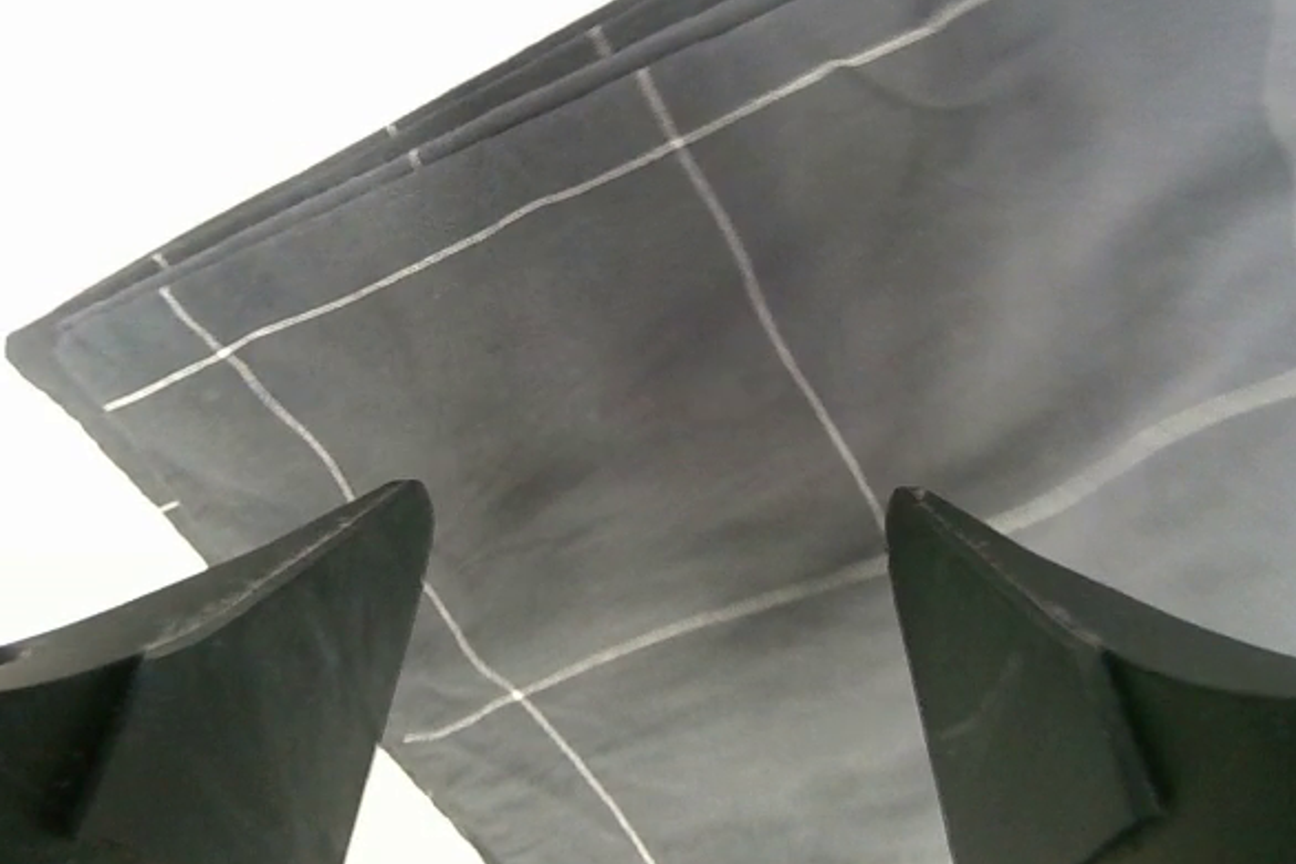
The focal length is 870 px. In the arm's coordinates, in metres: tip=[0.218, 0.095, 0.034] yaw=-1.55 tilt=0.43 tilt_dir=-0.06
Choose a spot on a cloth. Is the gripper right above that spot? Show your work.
Cloth: pixel (876, 301)
Going straight down, the gripper lands at: (657, 445)
Offset right in the picture ≈ 0.040 m
Offset up in the picture ≈ 0.029 m
Picture right, in the arm's axes = (cos(yaw), sin(yaw)) = (cos(-1.55), sin(-1.55)) = (0.021, -1.000)
Picture up, in the arm's axes = (-sin(yaw), cos(yaw)) = (1.000, 0.021)
Move = offset right × picture right + offset up × picture up = 0.040 × (0.021, -1.000) + 0.029 × (1.000, 0.021) = (0.030, -0.039) m
New position = tip + move = (0.218, 0.095) + (0.030, -0.039) = (0.248, 0.056) m
Distance to move = √(0.030² + (-0.039)²) = 0.049 m
Lined up (within 0.02 m)? 0.049 ≥ 0.02, so no
